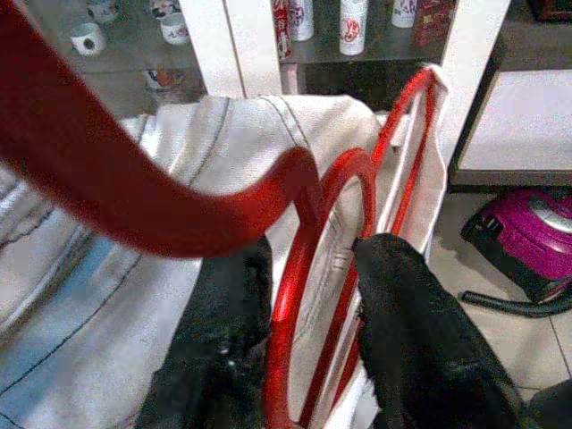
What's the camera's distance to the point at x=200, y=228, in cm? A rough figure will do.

6

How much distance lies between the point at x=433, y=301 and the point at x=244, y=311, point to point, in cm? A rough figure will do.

3

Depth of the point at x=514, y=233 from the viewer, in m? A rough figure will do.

0.82

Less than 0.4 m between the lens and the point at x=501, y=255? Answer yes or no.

no

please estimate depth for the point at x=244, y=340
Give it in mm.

61

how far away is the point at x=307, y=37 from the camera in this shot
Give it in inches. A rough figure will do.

23

